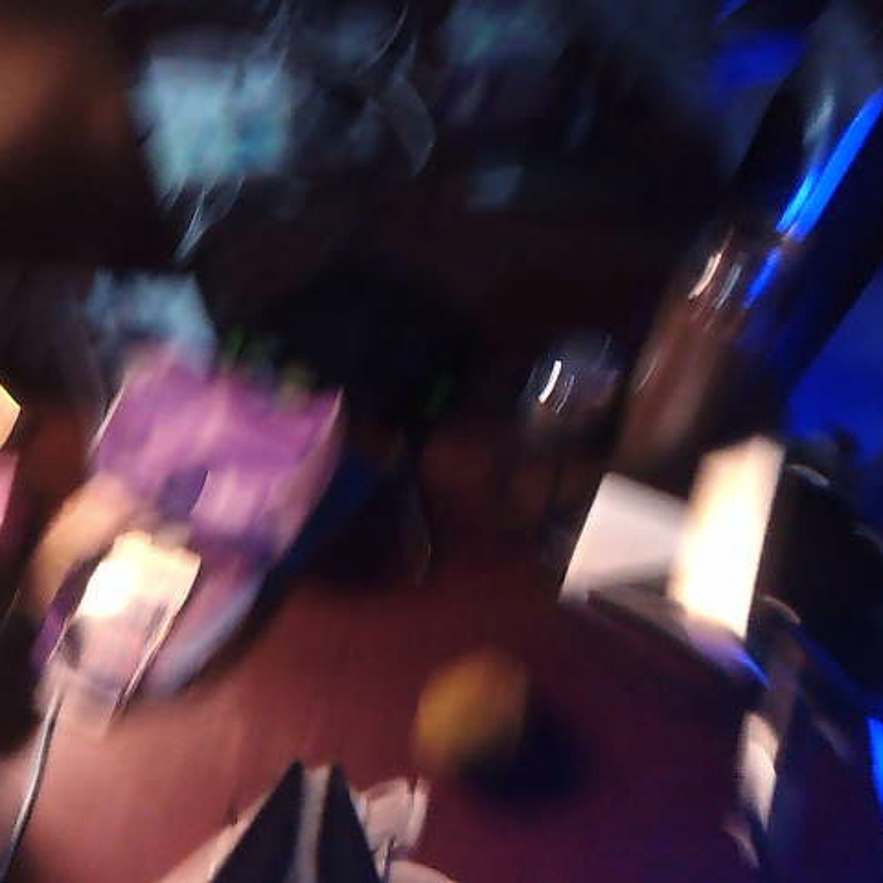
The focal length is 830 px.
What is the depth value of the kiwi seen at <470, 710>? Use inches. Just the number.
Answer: 20.5
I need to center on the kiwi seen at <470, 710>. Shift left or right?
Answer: right
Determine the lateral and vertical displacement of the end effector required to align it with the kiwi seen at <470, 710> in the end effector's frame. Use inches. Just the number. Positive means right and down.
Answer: (2.1, 12.5)
